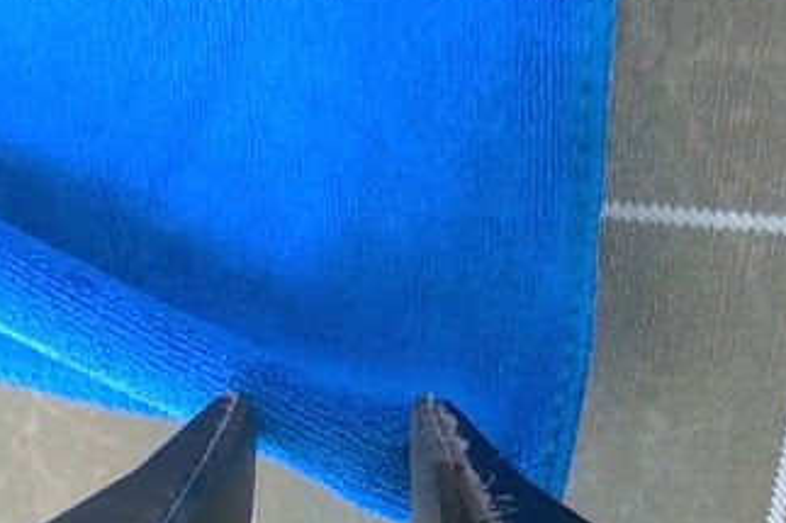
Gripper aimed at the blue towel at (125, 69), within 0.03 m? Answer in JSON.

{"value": false}

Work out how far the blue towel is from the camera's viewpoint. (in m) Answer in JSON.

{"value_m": 0.165}

